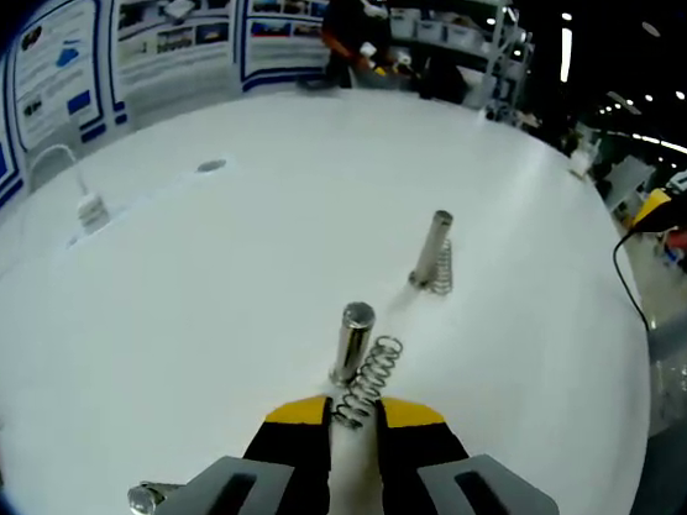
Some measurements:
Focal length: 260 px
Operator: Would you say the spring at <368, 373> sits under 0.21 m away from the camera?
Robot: yes
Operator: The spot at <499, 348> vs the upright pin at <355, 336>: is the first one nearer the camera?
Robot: no
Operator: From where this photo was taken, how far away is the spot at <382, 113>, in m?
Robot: about 0.64 m
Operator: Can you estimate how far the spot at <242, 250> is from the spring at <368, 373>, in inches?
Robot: about 5 in
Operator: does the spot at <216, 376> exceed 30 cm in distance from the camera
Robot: no
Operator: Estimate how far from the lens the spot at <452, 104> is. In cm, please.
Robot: about 124 cm
